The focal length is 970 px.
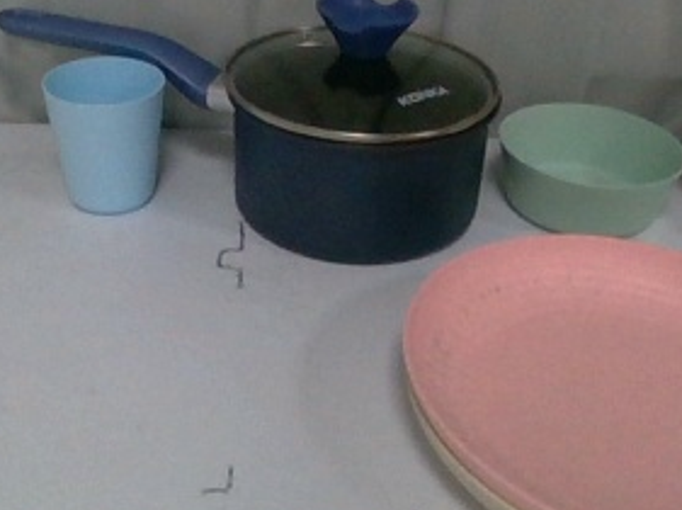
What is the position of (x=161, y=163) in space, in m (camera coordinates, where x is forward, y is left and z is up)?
(0.675, 0.127, 0.064)

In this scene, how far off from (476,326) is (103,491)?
212 millimetres

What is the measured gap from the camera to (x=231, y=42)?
0.661 m

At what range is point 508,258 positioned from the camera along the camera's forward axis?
544 millimetres

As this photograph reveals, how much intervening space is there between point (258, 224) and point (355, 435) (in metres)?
0.183

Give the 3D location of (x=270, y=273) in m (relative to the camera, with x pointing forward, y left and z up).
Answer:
(0.572, 0.042, -0.010)

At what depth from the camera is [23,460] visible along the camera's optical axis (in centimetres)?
43.5

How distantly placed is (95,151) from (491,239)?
25.1 centimetres

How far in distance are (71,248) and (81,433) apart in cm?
16.1

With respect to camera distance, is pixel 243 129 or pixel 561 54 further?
pixel 561 54

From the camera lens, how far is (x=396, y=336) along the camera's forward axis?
1.734 feet

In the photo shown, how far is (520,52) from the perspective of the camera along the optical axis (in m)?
0.686

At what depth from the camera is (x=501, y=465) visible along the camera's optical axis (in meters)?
0.445

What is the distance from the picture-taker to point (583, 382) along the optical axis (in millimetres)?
496

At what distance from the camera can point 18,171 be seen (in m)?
0.653

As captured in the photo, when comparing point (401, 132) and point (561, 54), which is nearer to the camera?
point (401, 132)

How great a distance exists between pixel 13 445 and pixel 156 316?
0.114 m

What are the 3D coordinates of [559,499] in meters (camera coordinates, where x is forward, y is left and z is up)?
(0.432, -0.093, -0.105)

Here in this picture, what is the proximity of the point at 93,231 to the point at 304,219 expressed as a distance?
13.5cm

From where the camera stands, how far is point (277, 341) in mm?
517
